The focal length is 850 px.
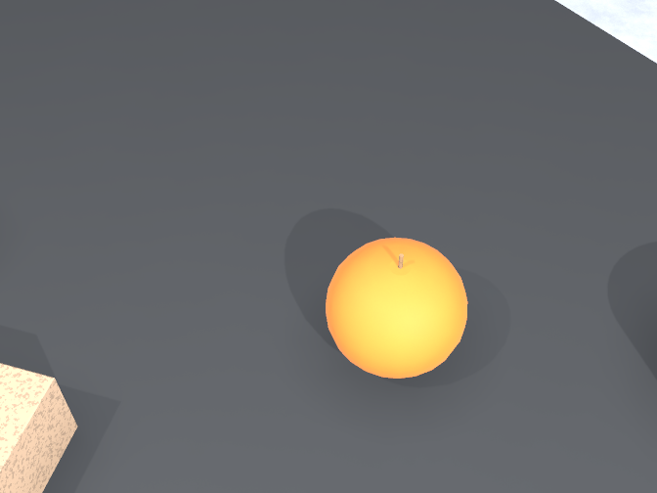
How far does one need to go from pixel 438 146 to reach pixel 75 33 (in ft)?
1.10

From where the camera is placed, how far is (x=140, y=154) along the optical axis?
643mm

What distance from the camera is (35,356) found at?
0.53 meters

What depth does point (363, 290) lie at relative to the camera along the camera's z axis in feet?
1.54

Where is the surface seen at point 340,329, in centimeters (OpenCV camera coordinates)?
(0.7, 4.7, 48.1)

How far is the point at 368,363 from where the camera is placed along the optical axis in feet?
1.58

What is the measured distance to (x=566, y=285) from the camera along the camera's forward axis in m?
0.56

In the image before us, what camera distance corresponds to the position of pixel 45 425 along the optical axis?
0.46m

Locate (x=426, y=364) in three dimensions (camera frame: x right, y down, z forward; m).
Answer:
(0.055, 0.067, 0.480)

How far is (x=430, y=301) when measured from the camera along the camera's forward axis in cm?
46.6

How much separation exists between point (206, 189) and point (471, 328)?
217mm

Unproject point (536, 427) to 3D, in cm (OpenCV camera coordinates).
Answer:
(12.1, 10.6, 49.5)

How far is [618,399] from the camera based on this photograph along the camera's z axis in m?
0.51

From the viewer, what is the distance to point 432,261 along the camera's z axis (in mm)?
481
